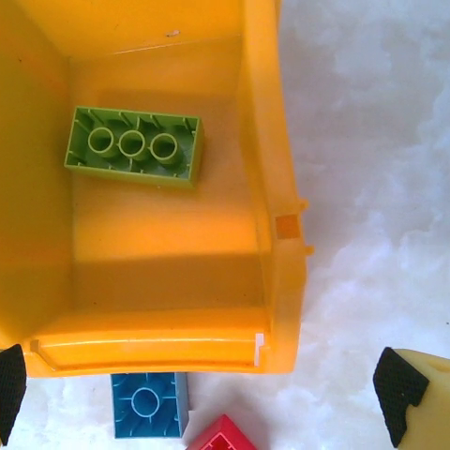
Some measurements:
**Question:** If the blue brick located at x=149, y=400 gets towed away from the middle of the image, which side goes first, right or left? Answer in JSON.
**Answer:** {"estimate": "left"}

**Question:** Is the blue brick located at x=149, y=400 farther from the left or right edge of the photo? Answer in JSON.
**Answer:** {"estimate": "right"}

